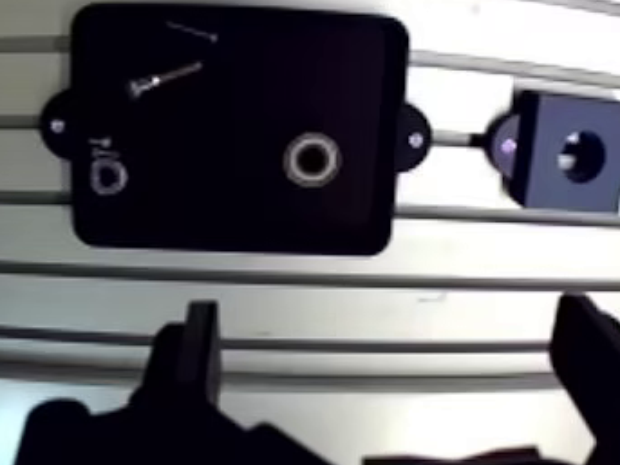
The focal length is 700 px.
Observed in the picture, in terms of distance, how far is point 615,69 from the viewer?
17.07 inches

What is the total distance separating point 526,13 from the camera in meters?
0.42

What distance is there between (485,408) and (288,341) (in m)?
0.16

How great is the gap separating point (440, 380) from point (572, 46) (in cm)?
25.5

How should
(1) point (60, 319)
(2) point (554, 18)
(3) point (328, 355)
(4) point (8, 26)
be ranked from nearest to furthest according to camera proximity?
1. (4) point (8, 26)
2. (2) point (554, 18)
3. (1) point (60, 319)
4. (3) point (328, 355)

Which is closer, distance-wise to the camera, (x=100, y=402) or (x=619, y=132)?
(x=619, y=132)

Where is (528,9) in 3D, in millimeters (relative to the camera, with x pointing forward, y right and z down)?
(416, 142, -142)

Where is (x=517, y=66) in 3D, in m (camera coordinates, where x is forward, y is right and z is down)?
(0.435, 0.138, -0.109)

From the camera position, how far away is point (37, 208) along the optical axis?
1.402 feet

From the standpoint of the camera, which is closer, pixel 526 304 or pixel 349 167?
pixel 349 167

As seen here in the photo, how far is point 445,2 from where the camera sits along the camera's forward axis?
41.0cm

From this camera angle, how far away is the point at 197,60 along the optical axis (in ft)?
1.31

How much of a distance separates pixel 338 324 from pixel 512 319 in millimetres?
128

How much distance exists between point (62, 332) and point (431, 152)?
27.9 centimetres

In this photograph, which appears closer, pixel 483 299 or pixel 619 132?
pixel 619 132

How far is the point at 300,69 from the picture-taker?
0.41 m

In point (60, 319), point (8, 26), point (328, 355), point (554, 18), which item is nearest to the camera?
point (8, 26)

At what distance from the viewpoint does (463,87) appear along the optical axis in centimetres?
43.0

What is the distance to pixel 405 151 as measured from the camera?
1.407 feet

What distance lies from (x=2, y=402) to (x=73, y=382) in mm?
60

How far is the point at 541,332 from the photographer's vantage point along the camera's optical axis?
49.4 centimetres

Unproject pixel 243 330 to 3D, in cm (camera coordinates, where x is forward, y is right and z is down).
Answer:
(47.0, -4.5, 6.7)

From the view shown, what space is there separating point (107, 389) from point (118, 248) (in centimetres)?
10.6
